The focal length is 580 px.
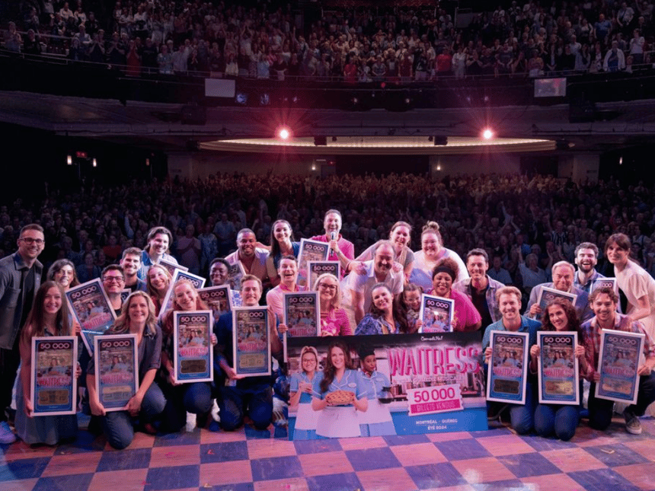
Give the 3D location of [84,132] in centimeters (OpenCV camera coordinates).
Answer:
(-666, -311, 1614)

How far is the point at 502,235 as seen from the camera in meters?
10.2

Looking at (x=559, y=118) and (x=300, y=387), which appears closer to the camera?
(x=300, y=387)

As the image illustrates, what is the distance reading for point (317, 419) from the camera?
431 centimetres

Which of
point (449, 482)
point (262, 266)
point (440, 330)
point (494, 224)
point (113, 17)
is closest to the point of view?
point (449, 482)

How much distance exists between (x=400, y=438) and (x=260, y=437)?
1.08m

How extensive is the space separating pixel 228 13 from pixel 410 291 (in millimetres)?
14218

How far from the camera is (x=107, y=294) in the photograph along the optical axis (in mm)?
4795

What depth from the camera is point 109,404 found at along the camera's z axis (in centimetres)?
426

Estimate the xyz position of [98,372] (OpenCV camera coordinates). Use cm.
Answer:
(-165, 92, 424)

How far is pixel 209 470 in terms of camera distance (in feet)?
12.8

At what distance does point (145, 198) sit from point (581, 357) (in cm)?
1178

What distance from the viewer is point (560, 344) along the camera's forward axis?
168 inches

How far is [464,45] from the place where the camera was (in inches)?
669

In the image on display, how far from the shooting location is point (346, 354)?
428 cm

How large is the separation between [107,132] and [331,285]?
44.2 ft

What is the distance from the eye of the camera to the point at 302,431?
4315 mm

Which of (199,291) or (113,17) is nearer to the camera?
(199,291)

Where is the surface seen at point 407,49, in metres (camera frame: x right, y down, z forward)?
(2.27, -5.54, 16.27)

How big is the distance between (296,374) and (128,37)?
42.0 ft

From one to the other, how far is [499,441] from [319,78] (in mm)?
12830

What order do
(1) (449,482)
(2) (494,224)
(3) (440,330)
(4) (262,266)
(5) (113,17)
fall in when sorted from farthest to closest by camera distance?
(5) (113,17)
(2) (494,224)
(4) (262,266)
(3) (440,330)
(1) (449,482)

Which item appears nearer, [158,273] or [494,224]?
[158,273]
